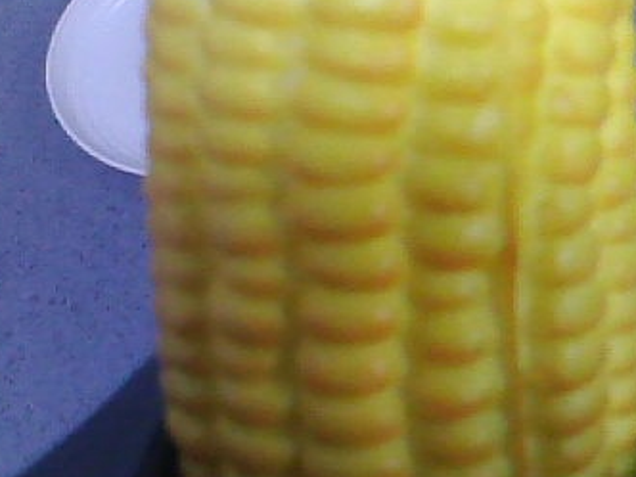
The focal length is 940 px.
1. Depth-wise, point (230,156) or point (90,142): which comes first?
point (230,156)
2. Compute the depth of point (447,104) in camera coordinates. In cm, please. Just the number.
7.5
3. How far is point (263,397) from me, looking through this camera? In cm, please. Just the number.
8.5
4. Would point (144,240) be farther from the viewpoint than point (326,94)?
yes
